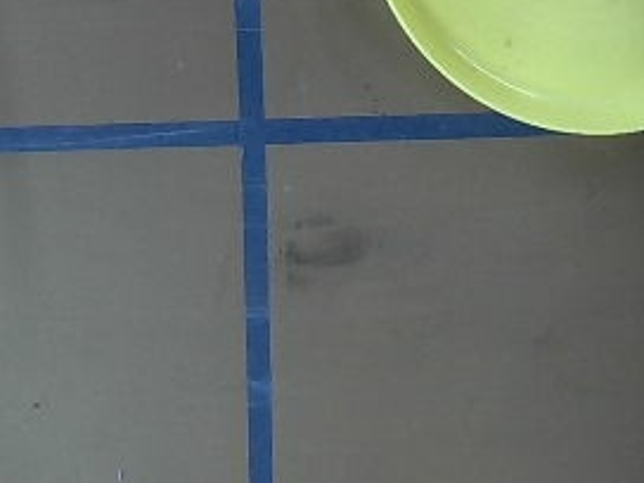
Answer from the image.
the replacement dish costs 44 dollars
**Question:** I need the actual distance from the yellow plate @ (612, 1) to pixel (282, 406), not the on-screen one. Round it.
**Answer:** 8 inches.

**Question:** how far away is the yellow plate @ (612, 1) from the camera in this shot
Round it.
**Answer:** 17 inches.

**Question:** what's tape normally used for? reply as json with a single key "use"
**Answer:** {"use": "sticking things together or marking off areas"}

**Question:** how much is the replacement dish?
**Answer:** 44 dollars

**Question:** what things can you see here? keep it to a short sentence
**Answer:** there's part of a yellow-green dish and some crossing strips of blue tape on a grey-brown surface.

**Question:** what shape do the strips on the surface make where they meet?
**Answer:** they make a cross shape.

